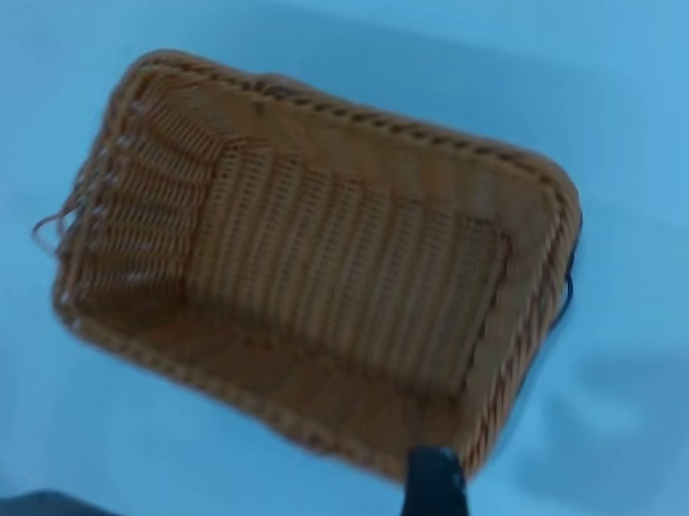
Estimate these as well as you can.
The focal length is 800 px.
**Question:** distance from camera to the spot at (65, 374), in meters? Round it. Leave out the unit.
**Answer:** 0.59

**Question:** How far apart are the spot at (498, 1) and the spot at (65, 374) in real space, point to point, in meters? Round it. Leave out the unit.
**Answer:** 0.40

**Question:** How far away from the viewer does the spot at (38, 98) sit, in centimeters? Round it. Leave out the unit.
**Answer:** 61

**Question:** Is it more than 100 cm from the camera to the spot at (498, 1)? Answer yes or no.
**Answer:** No

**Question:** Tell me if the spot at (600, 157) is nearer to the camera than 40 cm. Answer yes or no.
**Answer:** No

